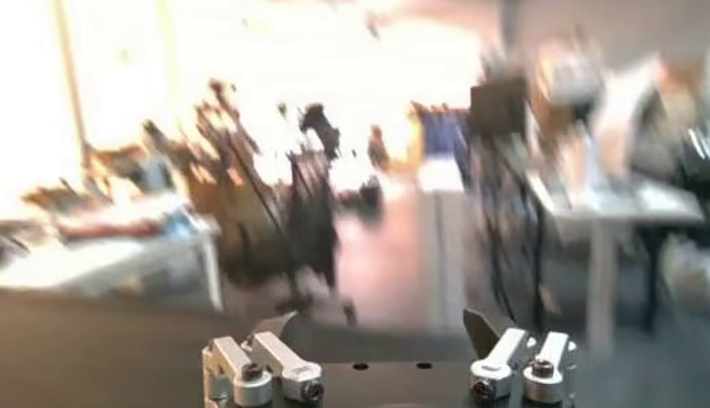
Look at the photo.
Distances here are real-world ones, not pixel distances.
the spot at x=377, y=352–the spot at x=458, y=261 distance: 0.7 metres
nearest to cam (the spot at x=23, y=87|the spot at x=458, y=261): the spot at x=458, y=261
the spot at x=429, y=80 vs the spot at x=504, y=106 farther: the spot at x=429, y=80
